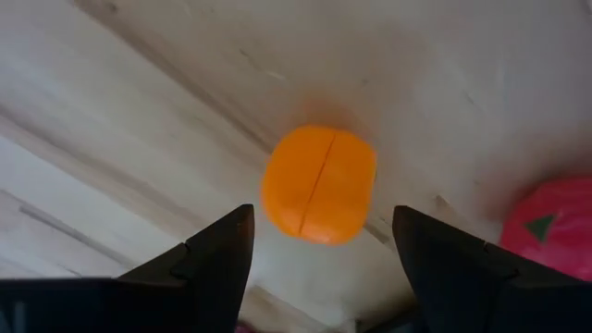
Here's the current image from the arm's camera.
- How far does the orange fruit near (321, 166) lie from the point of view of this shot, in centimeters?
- 11.9 centimeters
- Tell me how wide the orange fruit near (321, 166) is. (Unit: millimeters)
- 46 millimeters
